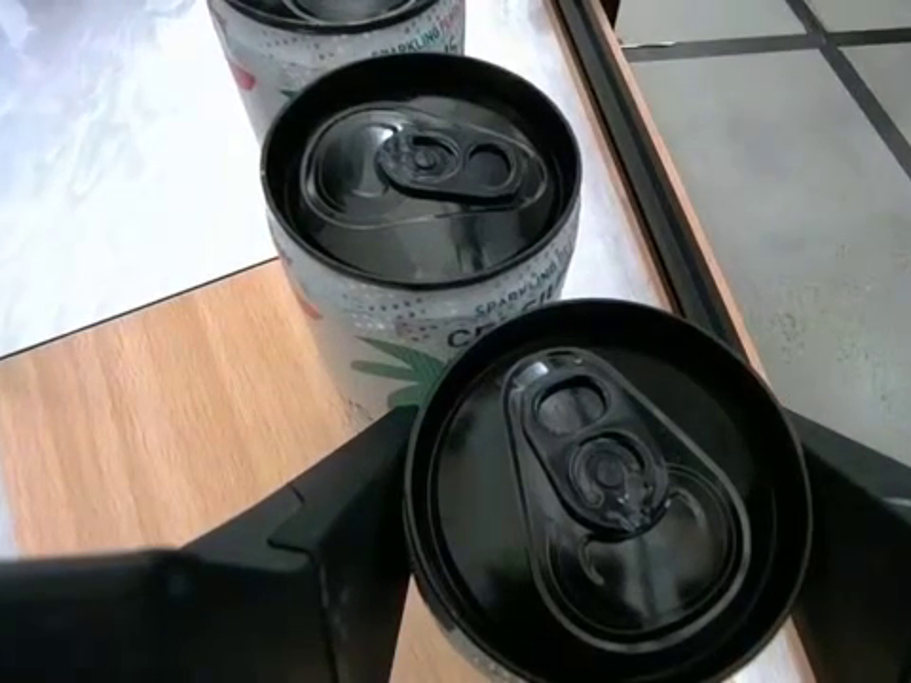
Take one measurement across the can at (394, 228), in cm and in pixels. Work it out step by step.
Physical size ≈ 5.4 cm
Edges: (288, 274), (577, 151)
Size in the image = √((577 - 288)² + (274 - 151)²) = 314 px
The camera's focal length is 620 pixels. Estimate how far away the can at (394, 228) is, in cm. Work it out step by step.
Depth = focal length × physical size / size in the image = 620 × 5.4 / 314 = 10.7 cm
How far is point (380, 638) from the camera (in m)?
0.079
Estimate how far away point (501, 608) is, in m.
0.079
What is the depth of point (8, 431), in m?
0.229
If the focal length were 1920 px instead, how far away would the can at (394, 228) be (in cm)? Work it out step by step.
Depth = focal length × physical size / size in the image = 1920 × 5.4 / 314 = 33.0 cm
